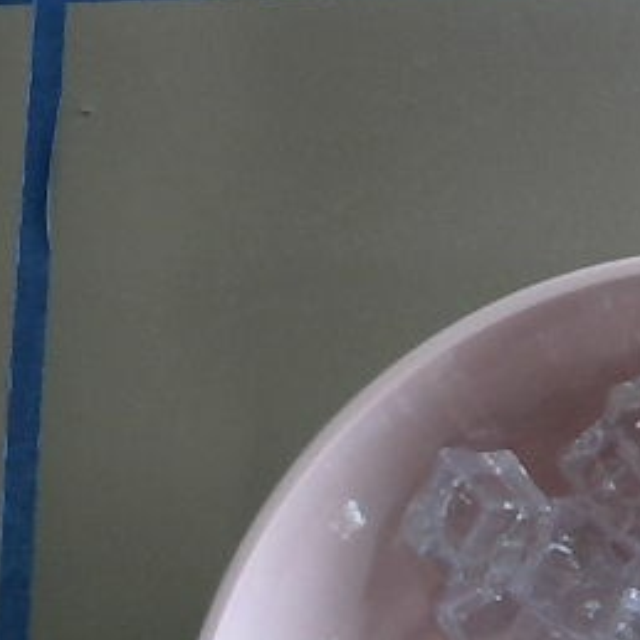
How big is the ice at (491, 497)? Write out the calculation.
True size ≈ 3.0 cm
Edge pixels: (449, 572), (516, 456)
Apparent size = √((516 - 449)² + (572 - 456)²) = 134 px
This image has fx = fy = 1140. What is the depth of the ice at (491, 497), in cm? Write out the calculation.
Distance from the camera = focal length × true size / apparent size = 1140 × 3.0 / 134 = 25.5 cm
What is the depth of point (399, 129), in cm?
31.8
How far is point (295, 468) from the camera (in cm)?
20.6
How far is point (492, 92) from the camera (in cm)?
31.8
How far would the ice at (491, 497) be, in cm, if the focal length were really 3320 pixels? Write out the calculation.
Distance from the camera = focal length × true size / apparent size = 3320 × 3.0 / 134 = 74.3 cm
